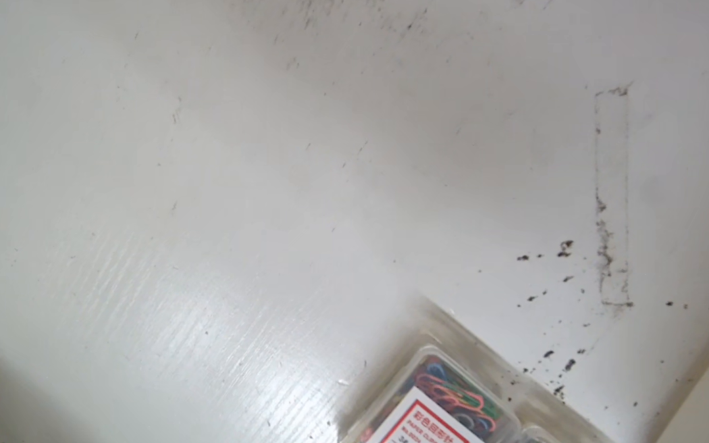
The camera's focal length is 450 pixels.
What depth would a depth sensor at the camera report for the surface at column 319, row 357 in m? 0.211 metres
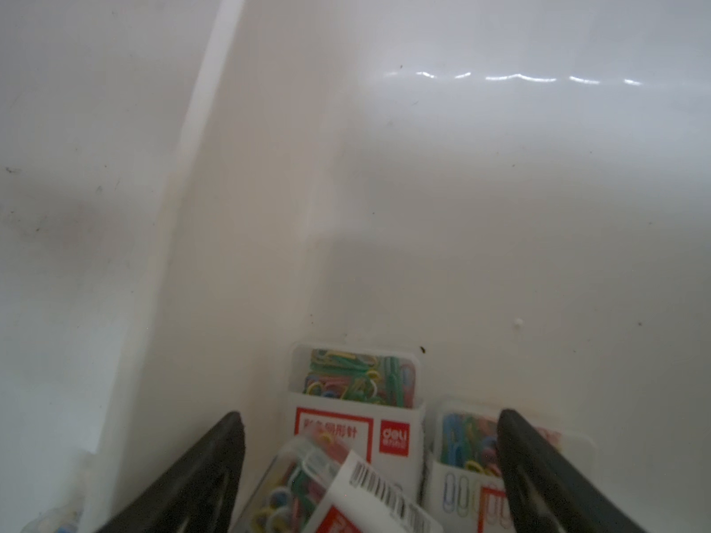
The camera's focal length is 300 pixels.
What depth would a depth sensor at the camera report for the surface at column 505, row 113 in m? 0.132 metres
